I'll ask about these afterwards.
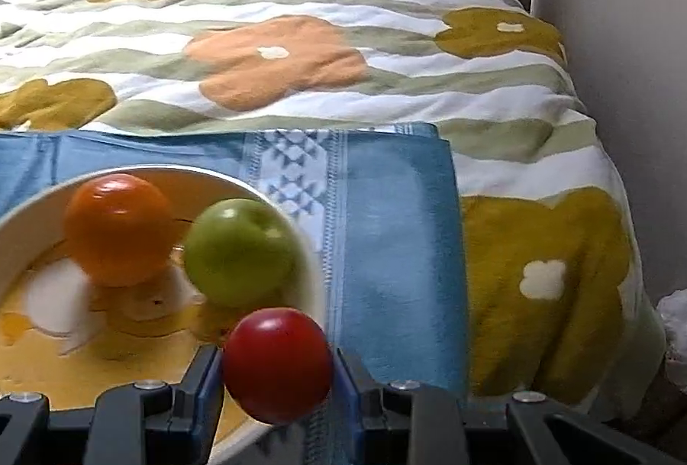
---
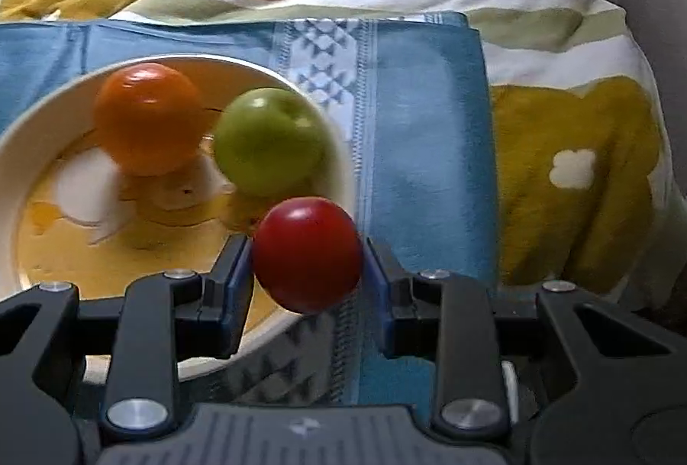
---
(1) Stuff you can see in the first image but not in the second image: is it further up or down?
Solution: up
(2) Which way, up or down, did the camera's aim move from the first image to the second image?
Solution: down
